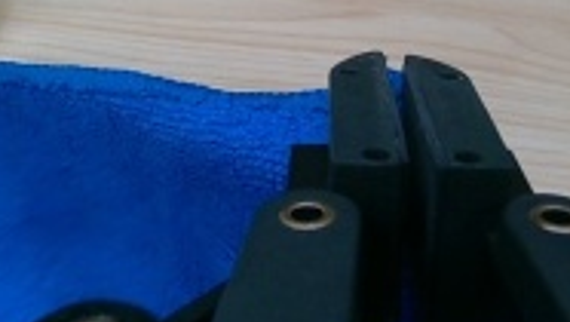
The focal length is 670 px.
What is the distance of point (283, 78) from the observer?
0.739ft

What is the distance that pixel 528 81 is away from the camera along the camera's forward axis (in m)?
0.212

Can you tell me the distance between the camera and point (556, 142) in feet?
0.639

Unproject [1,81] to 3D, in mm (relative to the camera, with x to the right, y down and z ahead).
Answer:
(-68, -20, 166)

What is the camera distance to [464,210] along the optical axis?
0.077 metres

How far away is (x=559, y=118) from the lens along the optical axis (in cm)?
20.1

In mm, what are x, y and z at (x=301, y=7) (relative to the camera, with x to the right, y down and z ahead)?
(7, -58, 248)

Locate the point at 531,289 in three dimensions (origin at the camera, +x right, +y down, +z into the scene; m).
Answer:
(0.024, 0.012, 0.064)

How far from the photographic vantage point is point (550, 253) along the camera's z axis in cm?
6.4

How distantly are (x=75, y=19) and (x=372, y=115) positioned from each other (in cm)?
19.8

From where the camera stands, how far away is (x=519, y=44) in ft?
0.731

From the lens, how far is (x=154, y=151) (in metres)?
0.145

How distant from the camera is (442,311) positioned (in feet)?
0.269

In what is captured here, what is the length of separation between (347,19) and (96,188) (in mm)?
118
